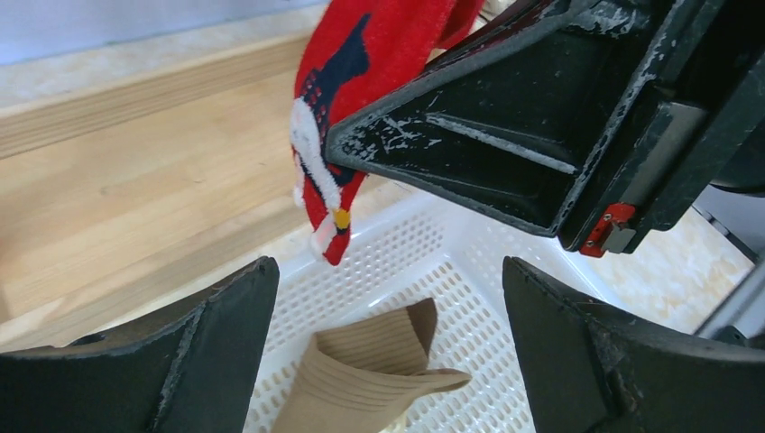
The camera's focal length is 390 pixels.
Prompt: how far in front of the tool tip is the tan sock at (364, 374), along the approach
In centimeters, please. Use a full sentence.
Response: For the fingertips to be even with the tan sock at (364, 374), the arm must advance 1.8cm.

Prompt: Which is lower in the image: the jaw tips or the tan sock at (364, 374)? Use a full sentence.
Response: In the image, the tan sock at (364, 374) appears lower than the jaw tips.

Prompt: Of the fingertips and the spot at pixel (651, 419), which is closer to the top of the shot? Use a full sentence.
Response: The fingertips are closer to the top edge than the spot at pixel (651, 419).

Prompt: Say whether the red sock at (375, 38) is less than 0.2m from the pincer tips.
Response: yes

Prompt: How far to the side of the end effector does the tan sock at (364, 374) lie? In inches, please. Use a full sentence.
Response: The left/right gap between the gripper fingers and the tan sock at (364, 374) measures 0.7in left.

